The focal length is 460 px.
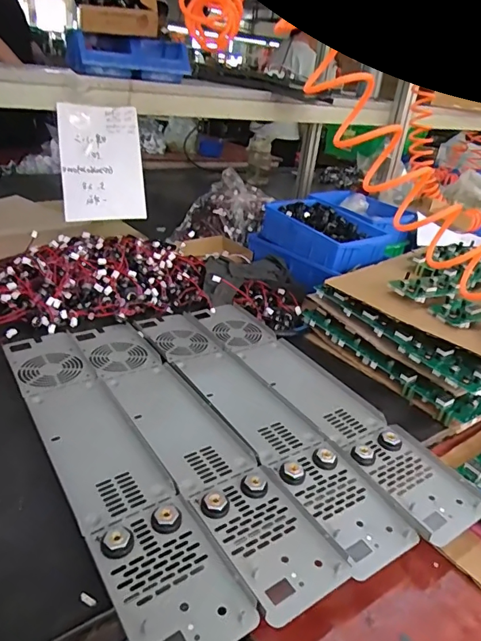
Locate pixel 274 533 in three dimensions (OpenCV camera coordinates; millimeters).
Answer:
(35, 215, 467)

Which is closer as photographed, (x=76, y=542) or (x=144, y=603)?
(x=144, y=603)

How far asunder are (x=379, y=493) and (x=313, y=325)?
0.370 m

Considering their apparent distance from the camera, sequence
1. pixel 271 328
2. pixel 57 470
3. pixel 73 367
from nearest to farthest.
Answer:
pixel 57 470 → pixel 73 367 → pixel 271 328

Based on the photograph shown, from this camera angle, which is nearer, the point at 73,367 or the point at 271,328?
the point at 73,367

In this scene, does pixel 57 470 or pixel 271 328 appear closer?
pixel 57 470

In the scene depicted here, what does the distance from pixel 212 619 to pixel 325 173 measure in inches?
81.52

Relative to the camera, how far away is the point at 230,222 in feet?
3.836

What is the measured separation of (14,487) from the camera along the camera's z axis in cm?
48.8

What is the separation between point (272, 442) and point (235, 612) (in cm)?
21.9

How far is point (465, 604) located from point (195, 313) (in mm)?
600

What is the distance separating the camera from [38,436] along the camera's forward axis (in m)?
0.552

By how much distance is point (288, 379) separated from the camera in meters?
0.711

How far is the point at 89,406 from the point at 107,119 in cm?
55.1

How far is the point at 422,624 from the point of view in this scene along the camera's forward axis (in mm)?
445

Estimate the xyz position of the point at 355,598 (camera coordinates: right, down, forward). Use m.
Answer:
(0.115, 0.276, 0.459)

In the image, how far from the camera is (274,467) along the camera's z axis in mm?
544

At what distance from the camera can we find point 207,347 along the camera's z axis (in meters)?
0.777

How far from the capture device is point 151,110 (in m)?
0.927

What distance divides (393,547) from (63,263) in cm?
68.4

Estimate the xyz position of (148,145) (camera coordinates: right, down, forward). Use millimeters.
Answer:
(-411, -780, 2060)

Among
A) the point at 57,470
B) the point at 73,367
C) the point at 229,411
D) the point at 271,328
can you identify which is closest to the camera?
the point at 57,470

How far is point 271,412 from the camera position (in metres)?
0.632
